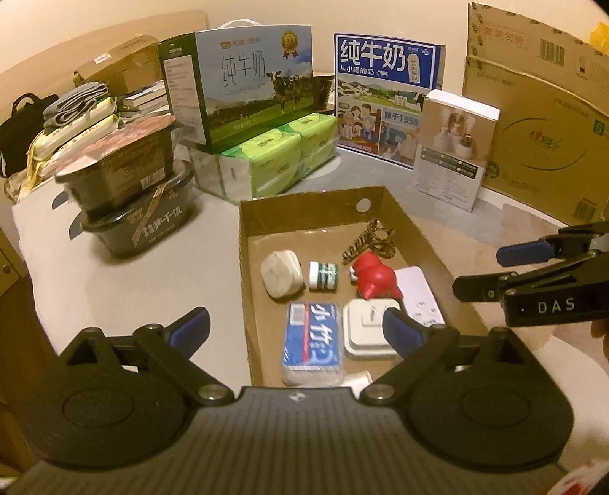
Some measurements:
**Question:** Is the separation between the blue packet at 312,343 and the camera under 7 inches? (Y/N)
**Answer:** N

**Question:** Is the white plug at 282,274 farther from the camera than pixel 395,235, or is it the other way around? Reply in plain English.
**Answer:** It would be pixel 395,235.

**Question:** How much is the distance from the white plug at 282,274 to the white adapter at 367,335? A rough figure will do. Reply in plain English.
**Answer:** 4 inches

**Question:** How much more distant from the viewpoint is the striped clip at 371,240 than the green-capped bottle at 324,276? A rough figure will do. Reply in plain English.
**Answer:** Something like 3 inches.

**Question:** Need depth of the red toy at 375,276 from the camera. A rough figure will do. Reply in plain English.
**Answer:** I'd estimate 12 inches.

**Question:** Okay, pixel 434,30 versus the white adapter at 367,335: which one's closer to the camera? Reply in plain English.
**Answer:** That's the white adapter at 367,335.

**Question:** I want the one farther from the camera, pixel 332,17 or pixel 498,175. Reply in plain English.
**Answer:** Pixel 332,17 is further.

